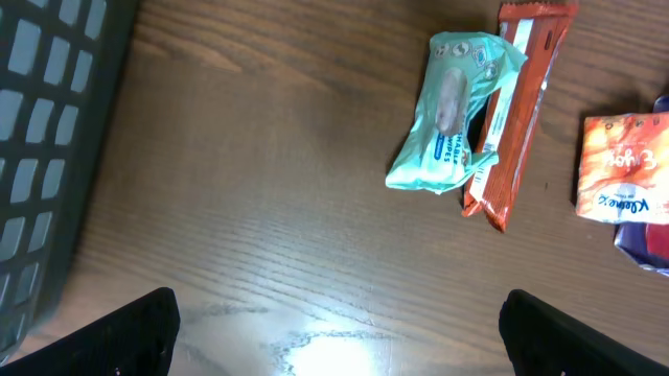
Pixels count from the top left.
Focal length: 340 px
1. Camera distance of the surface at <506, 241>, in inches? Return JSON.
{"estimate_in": 10.6}
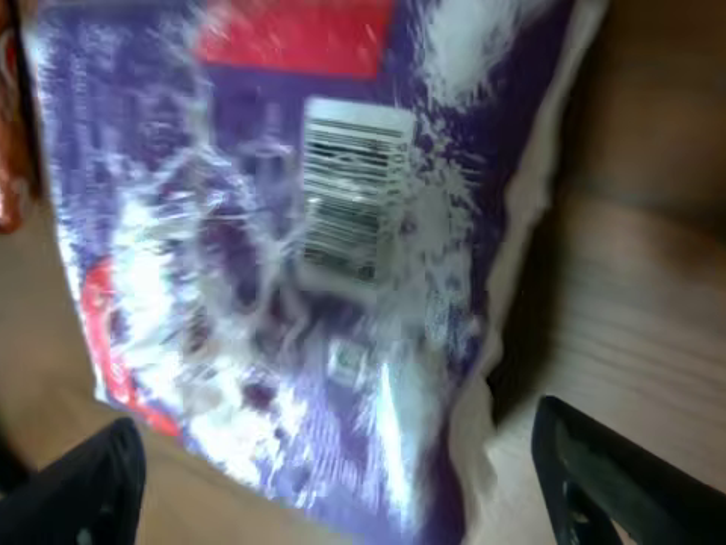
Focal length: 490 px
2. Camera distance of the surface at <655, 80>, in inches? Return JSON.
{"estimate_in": 3.9}
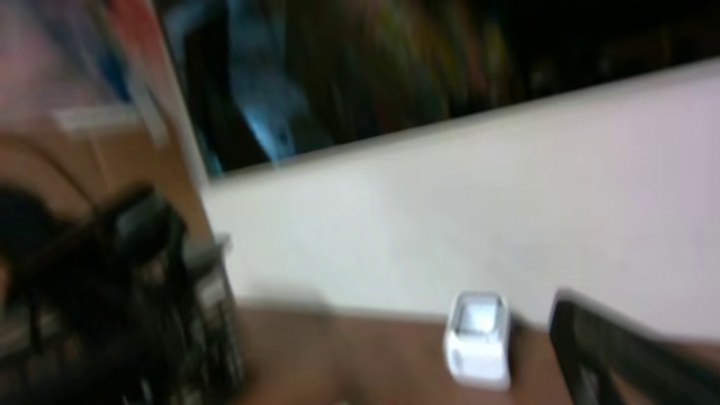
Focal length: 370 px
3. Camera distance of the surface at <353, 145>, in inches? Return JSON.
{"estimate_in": 29.9}
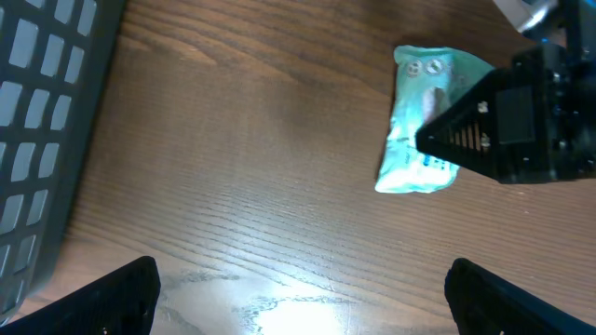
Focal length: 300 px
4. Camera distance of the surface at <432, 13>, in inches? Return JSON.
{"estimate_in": 10.4}
